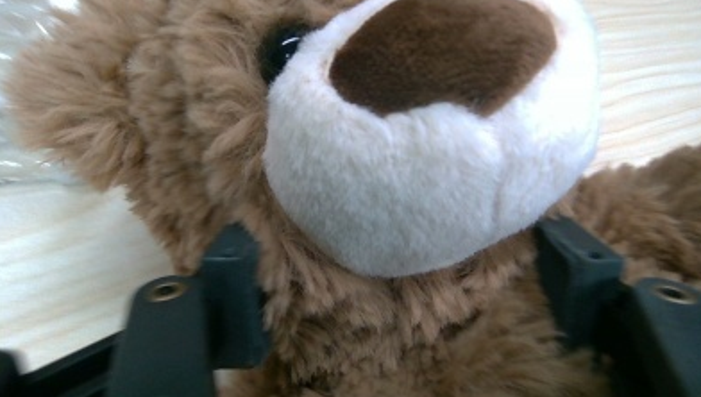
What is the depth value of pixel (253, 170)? 3.5 in.
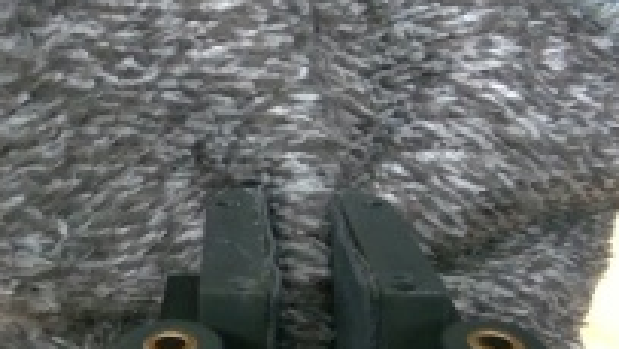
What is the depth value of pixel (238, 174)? 4.6 in.
